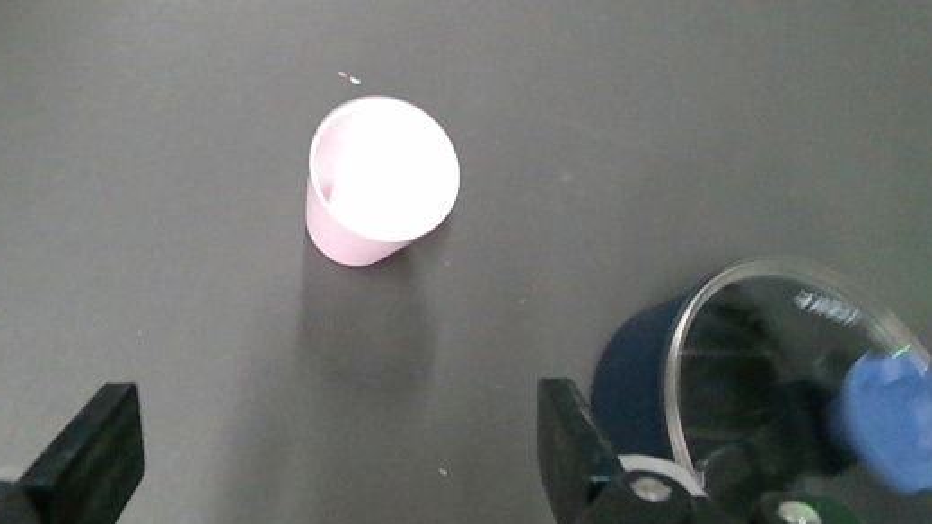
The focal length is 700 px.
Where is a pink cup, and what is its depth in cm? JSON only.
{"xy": [383, 158], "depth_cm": 38.3}
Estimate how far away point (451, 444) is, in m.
0.38
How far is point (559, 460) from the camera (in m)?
0.13
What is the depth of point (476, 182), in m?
0.45
